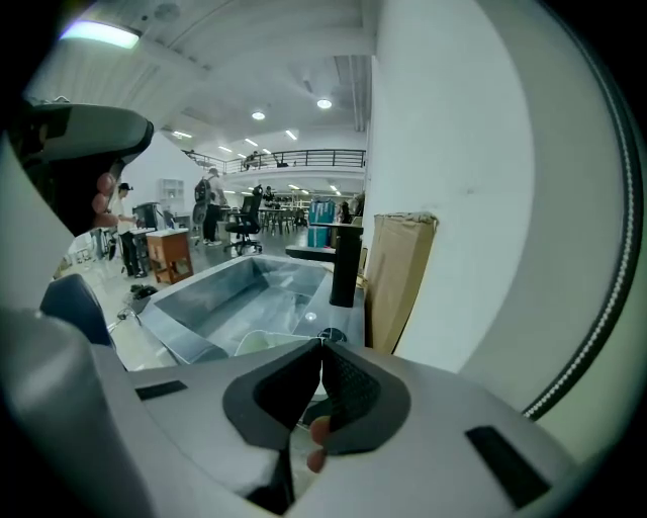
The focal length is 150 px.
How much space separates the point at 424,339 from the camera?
0.378 ft

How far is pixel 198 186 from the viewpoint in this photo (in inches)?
91.67

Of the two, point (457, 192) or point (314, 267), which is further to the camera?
point (314, 267)

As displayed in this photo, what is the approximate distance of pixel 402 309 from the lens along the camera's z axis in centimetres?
16.0

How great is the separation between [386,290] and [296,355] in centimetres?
20.2

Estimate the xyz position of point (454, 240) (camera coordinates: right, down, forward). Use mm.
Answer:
(103, -15, 96)

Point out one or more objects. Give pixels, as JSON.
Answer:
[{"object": "dish", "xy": [264, 345]}]

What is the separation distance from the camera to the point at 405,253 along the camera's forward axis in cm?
17.1

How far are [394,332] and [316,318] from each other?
15.8 centimetres

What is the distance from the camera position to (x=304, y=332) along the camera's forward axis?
247 mm

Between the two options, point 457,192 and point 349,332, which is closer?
point 457,192

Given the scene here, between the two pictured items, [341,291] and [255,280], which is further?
[255,280]

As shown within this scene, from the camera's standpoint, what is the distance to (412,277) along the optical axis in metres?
0.15

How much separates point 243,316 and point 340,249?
382 mm

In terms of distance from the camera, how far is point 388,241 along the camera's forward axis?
0.29 m

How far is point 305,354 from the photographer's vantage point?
0.264ft

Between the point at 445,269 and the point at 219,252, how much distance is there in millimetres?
3334

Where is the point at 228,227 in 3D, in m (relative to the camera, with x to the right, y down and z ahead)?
(-1.708, -0.597, 2.461)
